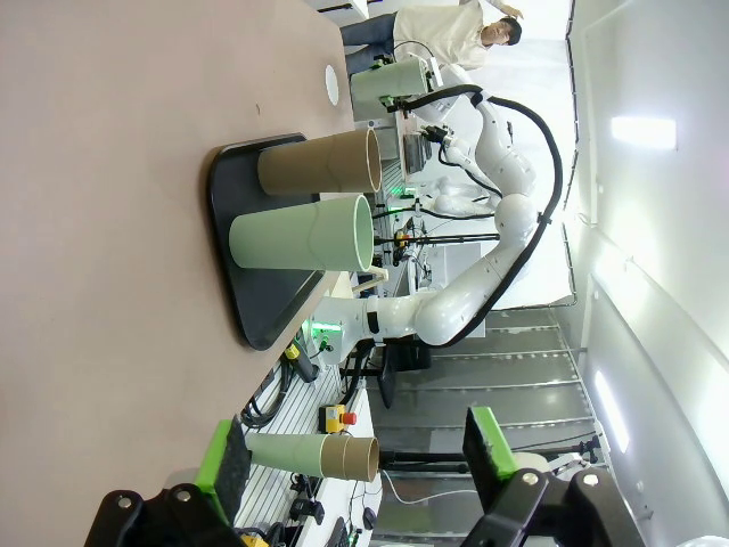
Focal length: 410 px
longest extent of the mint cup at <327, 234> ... 16.6cm
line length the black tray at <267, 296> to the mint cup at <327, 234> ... 22.0cm
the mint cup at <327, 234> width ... 6.9cm
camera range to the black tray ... 59.7cm
